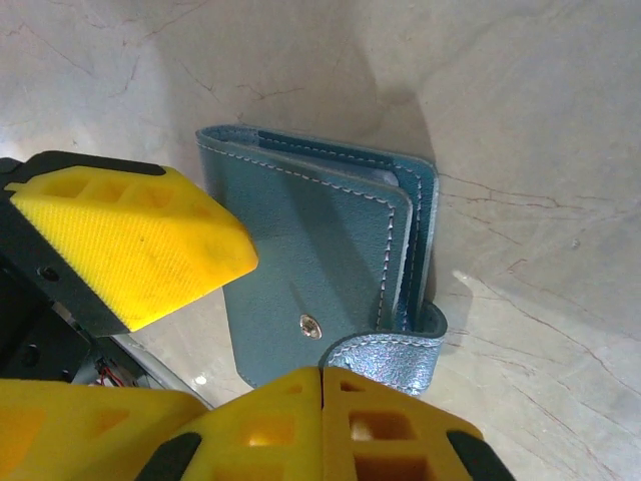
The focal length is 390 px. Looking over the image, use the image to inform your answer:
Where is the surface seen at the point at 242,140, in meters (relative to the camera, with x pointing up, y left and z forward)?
(0.032, 0.023, 0.125)

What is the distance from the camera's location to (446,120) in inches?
3.40

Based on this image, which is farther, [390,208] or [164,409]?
[390,208]

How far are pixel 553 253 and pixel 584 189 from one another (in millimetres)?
15

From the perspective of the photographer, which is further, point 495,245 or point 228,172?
point 228,172

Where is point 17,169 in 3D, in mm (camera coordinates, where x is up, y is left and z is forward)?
(20, 83, 108)

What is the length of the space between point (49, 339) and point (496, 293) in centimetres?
13.7

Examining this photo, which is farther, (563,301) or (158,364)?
(158,364)

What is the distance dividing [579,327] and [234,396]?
0.206 meters

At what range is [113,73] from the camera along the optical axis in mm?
164

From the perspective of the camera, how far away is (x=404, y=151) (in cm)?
9.6

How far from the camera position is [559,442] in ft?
0.346

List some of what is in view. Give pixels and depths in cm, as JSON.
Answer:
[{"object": "teal-blue leather card holder", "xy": [311, 272], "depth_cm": 11.1}]

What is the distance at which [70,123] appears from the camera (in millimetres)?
215

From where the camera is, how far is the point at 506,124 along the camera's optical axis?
0.079m

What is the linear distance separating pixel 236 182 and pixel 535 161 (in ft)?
0.252

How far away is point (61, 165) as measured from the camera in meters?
0.111

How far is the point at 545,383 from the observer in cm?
10.0
